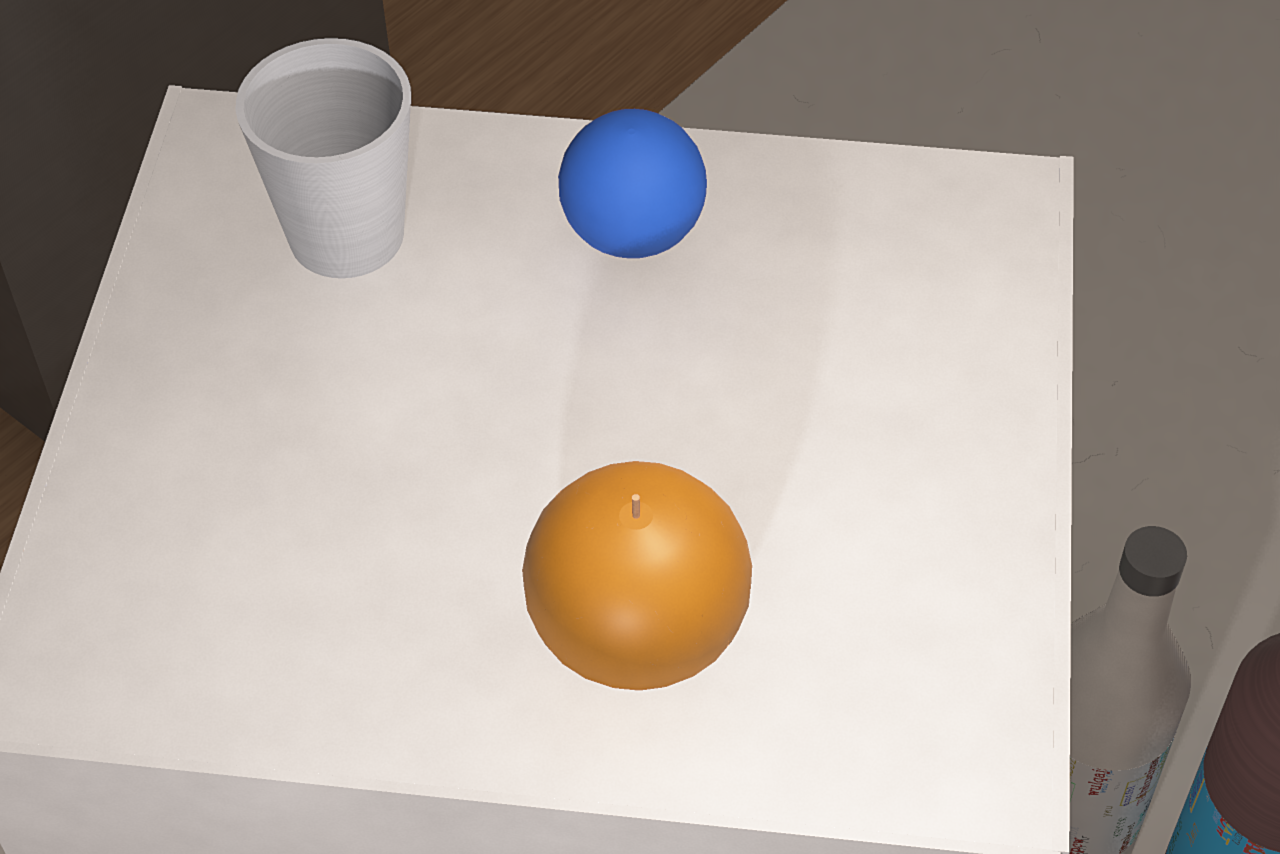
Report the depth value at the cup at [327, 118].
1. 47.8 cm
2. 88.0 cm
2.
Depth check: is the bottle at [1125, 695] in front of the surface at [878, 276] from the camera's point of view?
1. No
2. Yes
1.
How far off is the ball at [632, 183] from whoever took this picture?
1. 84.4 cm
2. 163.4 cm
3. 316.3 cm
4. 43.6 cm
1.
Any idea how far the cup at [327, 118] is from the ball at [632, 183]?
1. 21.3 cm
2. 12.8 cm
2.
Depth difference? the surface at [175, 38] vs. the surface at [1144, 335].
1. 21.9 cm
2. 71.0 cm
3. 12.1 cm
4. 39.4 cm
2.
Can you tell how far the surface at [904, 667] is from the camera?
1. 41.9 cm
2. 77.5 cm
2.
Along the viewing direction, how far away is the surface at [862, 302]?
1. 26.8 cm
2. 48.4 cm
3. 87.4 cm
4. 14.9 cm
3.
